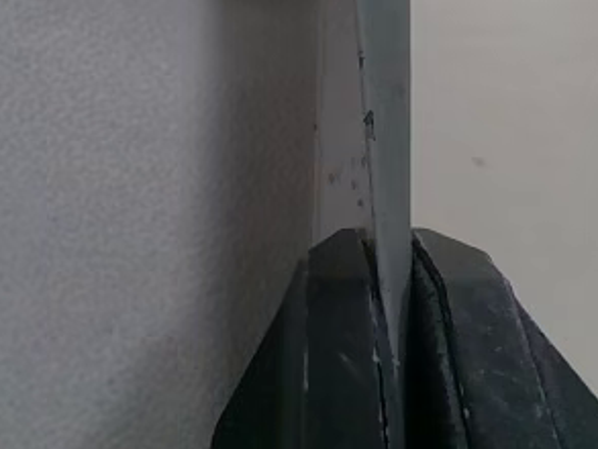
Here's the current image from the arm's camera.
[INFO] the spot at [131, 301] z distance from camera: 103 mm
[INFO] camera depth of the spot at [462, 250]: 82 mm
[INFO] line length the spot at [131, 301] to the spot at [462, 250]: 44 mm
